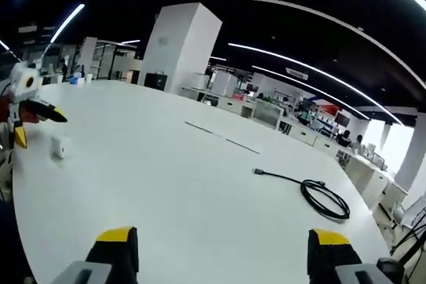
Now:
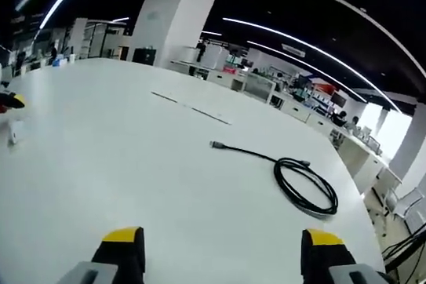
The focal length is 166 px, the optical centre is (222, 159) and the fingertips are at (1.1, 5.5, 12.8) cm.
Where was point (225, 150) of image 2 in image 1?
[263, 175]
